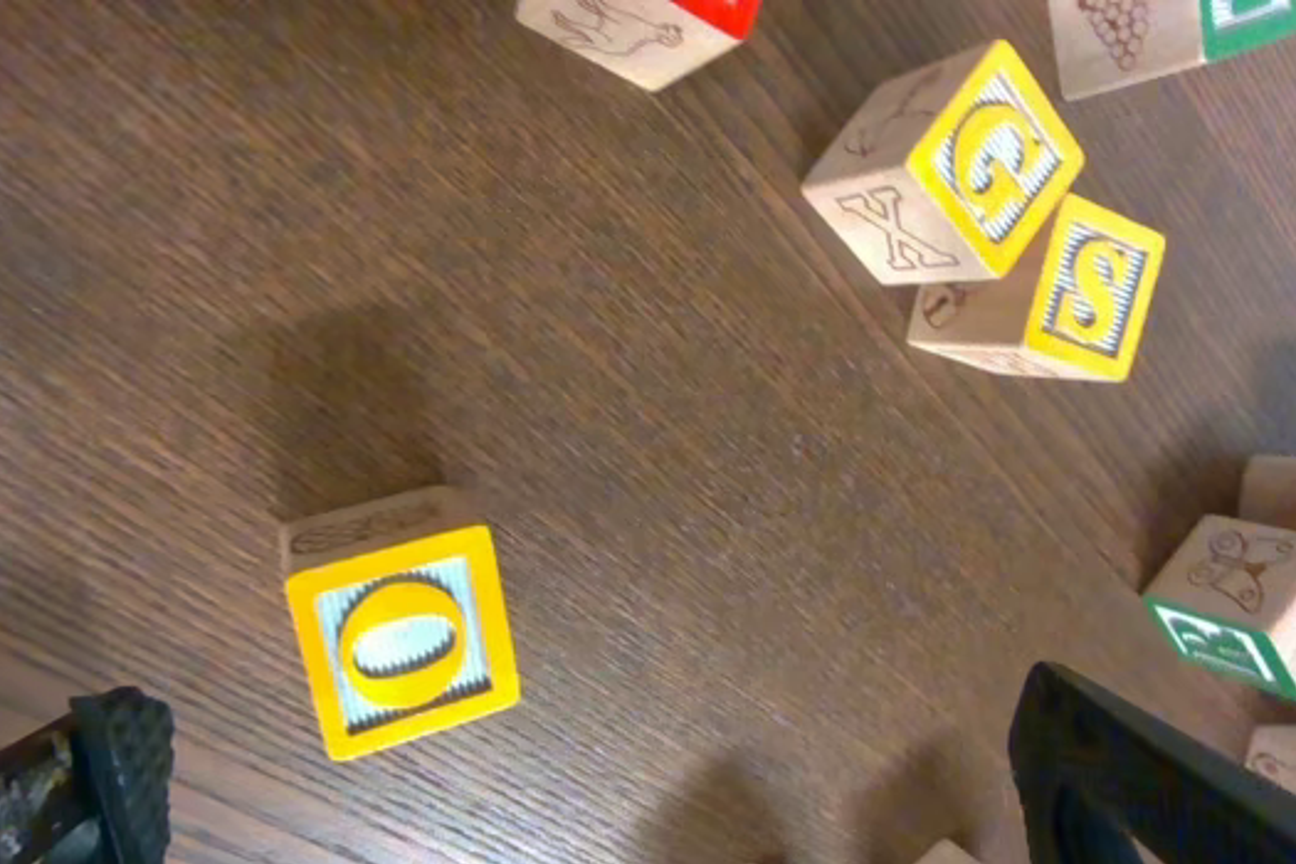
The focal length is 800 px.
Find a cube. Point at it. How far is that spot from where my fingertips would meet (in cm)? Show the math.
Where the fingertips would meet: pixel (558, 729), depth ≈ 9.5 cm
Cube: pixel (1252, 588), depth ≈ 19.9 cm
Forward = object depth - fingertip depth = 19.9 - 9.5 = 10.4 cm
Right of the fingertips ≈ 17.3 cm
Down from the fingertips ≈ 0.2 cm
Straight-line distance = √(forward² + right² + down²) = √(10.4² + 17.3² + 0.2²) = 20.2 cm
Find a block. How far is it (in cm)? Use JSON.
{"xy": [936, 186], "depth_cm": 14.0}
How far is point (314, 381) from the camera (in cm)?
13.9
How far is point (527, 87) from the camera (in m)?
0.14
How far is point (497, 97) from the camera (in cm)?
14.3
